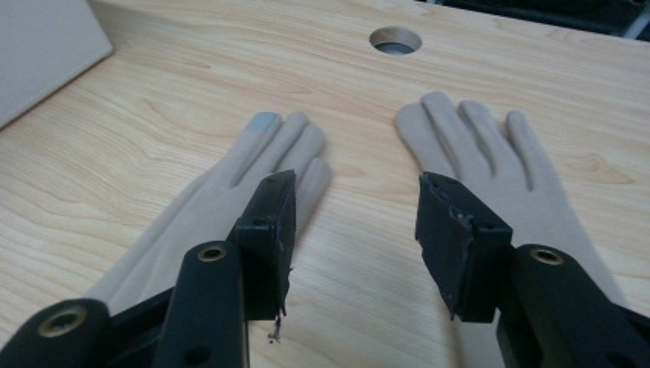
How far is the spot at (32, 227) from where the picture was taken?
around 0.200m
between the white open box at pixel (46, 46) and the spot at (396, 344) which is further from camera
the white open box at pixel (46, 46)
Can you tell how far the spot at (331, 82) is from the camera?
around 0.282m
What's the depth to the spot at (379, 141)?
around 0.239m
For this image, determine the depth of the spot at (91, 78).
around 0.286m
